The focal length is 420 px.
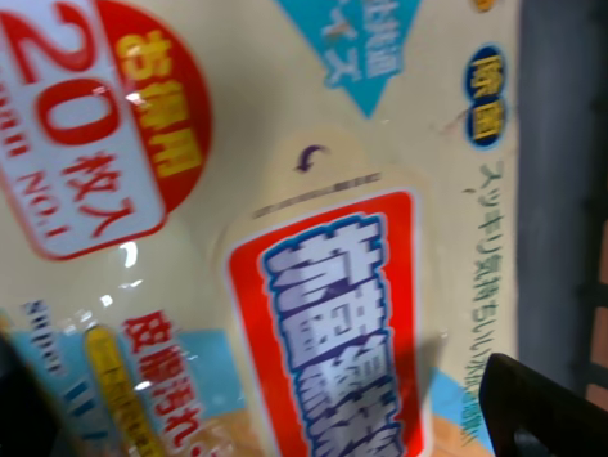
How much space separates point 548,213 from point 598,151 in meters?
0.026

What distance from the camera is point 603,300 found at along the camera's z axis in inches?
6.39

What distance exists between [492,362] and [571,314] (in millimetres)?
102

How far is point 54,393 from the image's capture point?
0.079m

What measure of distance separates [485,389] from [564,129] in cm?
10.3

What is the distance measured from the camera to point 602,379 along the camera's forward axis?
0.557 feet

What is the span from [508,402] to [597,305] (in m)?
0.105

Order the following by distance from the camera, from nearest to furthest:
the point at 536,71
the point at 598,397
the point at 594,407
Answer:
1. the point at 594,407
2. the point at 536,71
3. the point at 598,397

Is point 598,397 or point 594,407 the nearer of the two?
point 594,407

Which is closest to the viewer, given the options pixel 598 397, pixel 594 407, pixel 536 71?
pixel 594 407

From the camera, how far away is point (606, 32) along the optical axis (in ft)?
0.451

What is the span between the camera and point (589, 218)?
0.158m

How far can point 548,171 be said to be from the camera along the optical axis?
157 mm

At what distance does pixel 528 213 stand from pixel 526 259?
1.8cm

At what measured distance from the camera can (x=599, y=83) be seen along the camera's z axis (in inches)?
5.65

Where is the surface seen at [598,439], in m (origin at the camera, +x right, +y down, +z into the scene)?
(0.043, 0.031, 0.064)

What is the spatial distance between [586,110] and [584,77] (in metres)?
0.011

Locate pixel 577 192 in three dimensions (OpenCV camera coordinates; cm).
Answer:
(9.9, -1.3, 15.8)

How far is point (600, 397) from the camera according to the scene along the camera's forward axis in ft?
0.565

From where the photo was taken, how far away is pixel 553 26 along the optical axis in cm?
14.0

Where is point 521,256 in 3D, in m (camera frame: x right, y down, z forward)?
(0.082, 0.011, 0.164)

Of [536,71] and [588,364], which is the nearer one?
[536,71]
